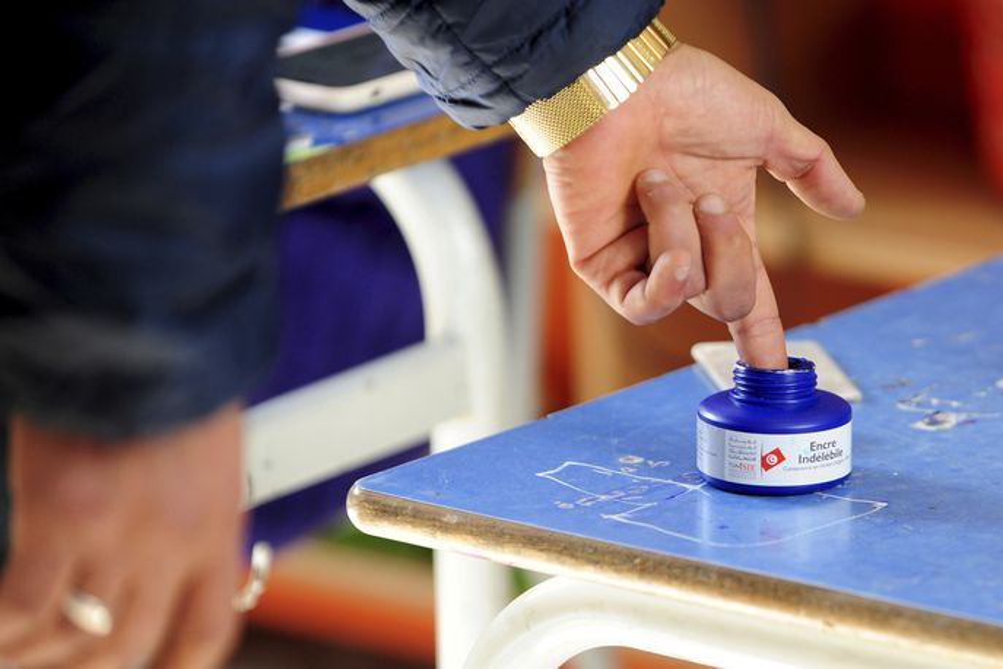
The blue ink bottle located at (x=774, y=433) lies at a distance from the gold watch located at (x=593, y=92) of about 15cm.
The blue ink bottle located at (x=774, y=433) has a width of 5cm.
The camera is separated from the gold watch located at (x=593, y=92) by 110cm.
